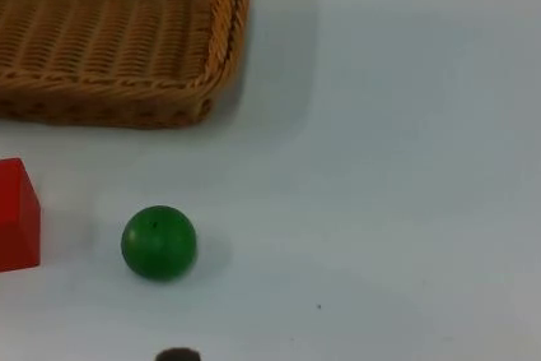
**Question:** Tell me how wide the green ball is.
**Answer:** 0.043 metres

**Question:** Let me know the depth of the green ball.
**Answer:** 0.437 metres

